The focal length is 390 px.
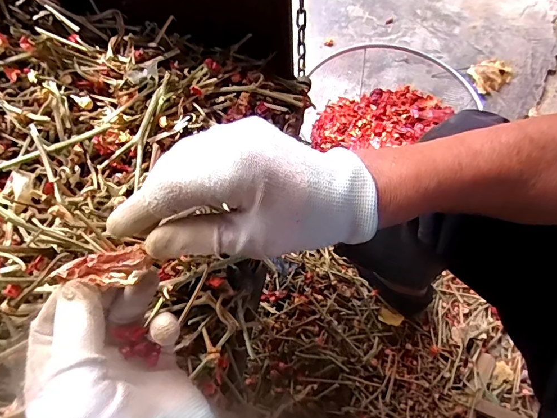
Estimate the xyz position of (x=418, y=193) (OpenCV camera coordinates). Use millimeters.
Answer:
(90, -10, 252)

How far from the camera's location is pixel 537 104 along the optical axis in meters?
0.983

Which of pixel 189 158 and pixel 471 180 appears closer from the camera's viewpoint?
pixel 189 158

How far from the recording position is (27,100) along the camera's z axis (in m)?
0.367

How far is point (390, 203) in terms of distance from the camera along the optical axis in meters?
0.250

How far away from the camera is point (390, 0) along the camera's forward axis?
1.094 meters

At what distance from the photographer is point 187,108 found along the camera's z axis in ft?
1.335

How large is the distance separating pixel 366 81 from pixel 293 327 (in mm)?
653

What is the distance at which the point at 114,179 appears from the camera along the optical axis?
344 mm

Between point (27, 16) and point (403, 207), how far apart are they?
1.336 ft

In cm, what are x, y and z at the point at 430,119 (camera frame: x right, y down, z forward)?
(33.3, -19.6, 86.0)

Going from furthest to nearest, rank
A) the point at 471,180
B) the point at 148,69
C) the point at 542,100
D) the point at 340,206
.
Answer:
the point at 542,100 > the point at 148,69 > the point at 471,180 > the point at 340,206

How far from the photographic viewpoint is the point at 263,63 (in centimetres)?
43.8

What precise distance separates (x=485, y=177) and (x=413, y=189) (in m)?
0.057

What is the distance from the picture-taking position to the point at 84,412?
0.175 metres

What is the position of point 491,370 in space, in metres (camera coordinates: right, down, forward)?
(0.402, 0.304, 0.741)

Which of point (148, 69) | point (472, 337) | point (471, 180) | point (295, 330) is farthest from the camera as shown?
point (472, 337)

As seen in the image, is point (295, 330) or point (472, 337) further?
point (472, 337)

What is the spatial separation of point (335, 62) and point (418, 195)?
33.10 inches

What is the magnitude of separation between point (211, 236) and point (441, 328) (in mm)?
707

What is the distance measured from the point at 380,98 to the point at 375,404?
2.121 ft

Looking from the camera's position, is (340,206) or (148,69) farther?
(148,69)

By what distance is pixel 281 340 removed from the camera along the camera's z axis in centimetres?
64.6
